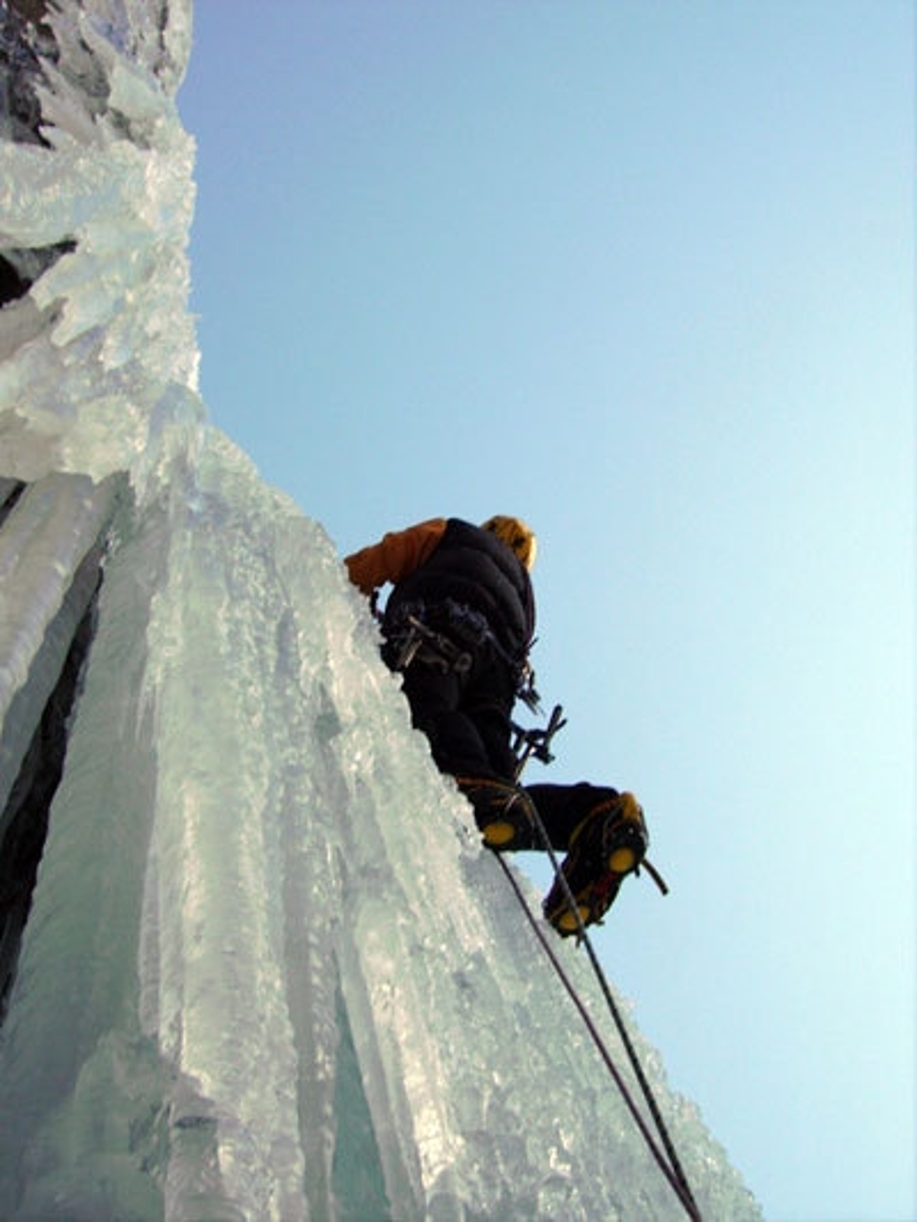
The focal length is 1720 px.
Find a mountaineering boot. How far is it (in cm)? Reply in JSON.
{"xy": [597, 863], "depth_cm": 373.2}
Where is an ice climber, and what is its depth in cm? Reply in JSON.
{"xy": [482, 686], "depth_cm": 400.9}
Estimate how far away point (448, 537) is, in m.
4.214
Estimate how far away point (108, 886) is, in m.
2.319
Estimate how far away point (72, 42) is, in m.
3.332
